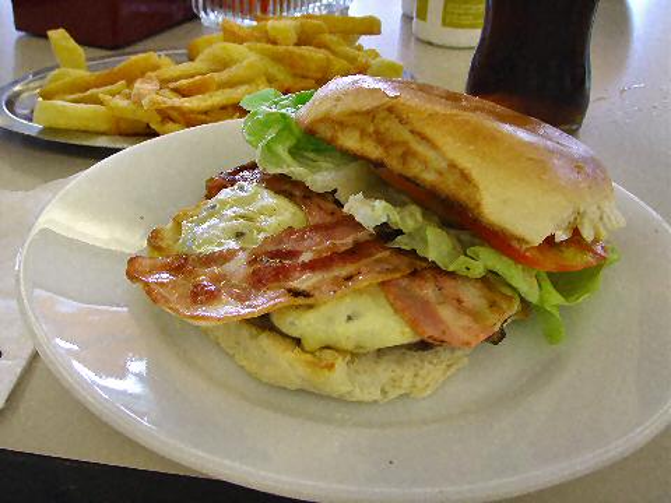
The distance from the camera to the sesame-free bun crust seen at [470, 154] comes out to 14.2 inches.
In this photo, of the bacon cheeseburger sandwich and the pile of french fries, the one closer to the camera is the bacon cheeseburger sandwich.
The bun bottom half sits 13.4 inches from the camera.
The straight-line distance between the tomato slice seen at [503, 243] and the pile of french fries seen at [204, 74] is 9.0 inches.
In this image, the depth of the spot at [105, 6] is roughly 26.1 inches.
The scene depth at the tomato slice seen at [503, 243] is 14.6 inches.
